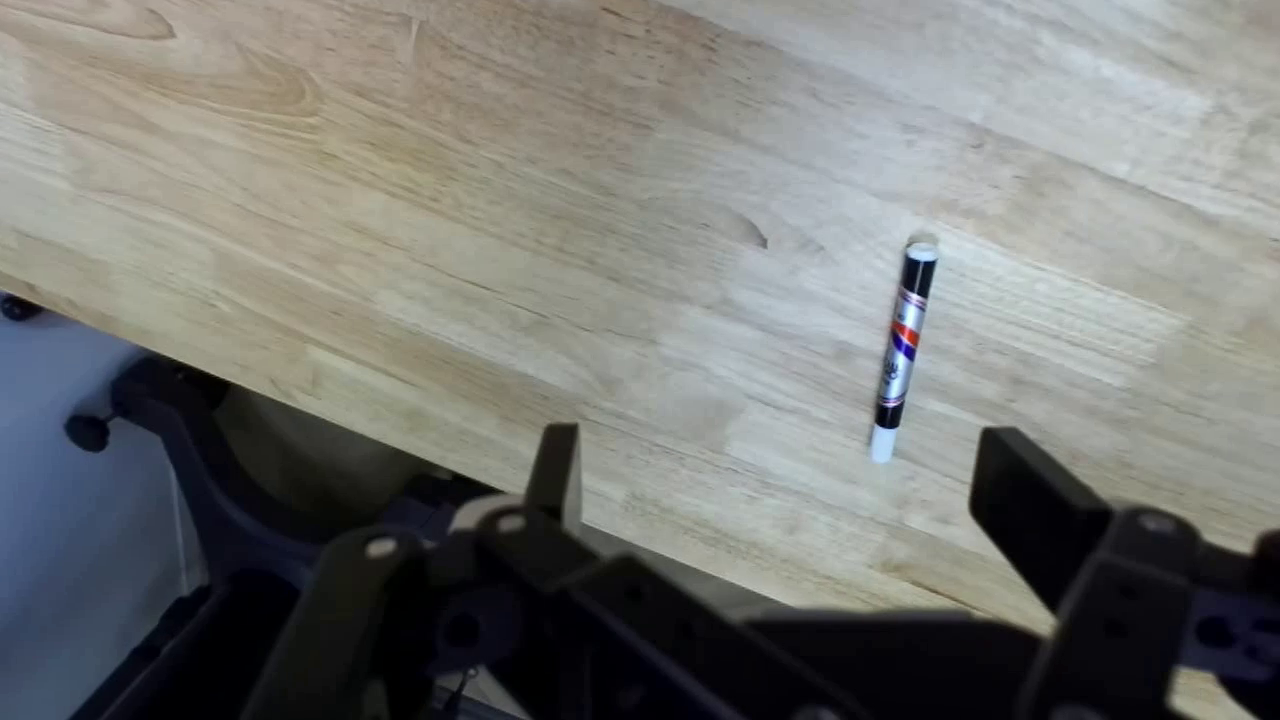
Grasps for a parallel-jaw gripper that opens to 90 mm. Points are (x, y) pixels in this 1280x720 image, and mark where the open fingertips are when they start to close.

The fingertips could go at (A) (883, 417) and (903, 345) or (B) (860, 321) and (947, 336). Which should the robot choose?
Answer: B

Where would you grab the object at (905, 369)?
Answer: [[864, 352], [930, 360]]

